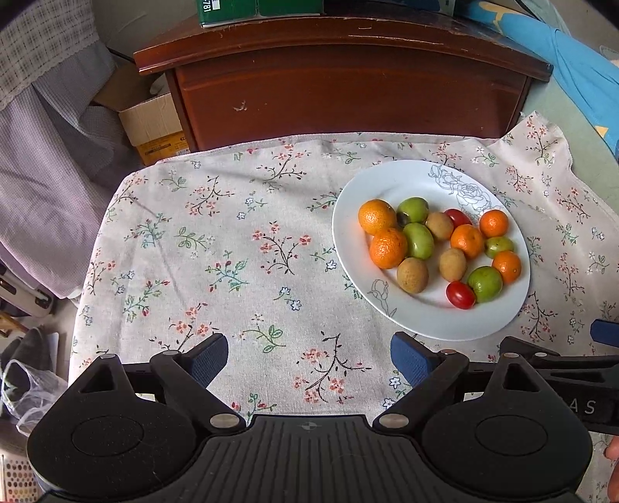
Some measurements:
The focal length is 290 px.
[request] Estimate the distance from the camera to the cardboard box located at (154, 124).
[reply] Roughly 14.6 inches
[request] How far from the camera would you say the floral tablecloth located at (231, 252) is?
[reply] Roughly 10.2 inches
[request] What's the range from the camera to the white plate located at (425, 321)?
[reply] Roughly 8.1 inches
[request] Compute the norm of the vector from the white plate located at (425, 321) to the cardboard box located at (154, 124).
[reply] Roughly 18.2 inches
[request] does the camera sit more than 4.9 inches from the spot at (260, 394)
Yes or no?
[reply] Yes
